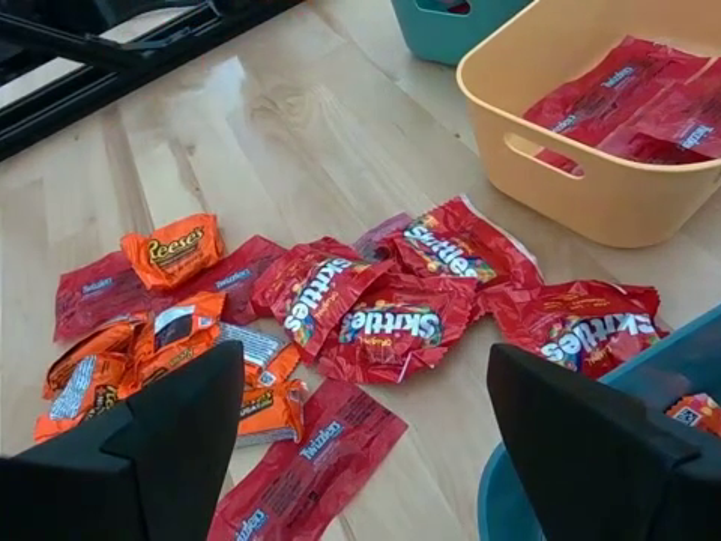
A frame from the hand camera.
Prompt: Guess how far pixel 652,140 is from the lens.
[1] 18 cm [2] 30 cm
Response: [2]

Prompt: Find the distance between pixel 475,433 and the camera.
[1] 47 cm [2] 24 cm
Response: [2]

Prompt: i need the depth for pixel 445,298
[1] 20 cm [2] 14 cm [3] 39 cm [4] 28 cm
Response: [4]

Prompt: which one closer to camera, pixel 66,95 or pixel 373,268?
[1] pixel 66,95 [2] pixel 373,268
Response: [2]

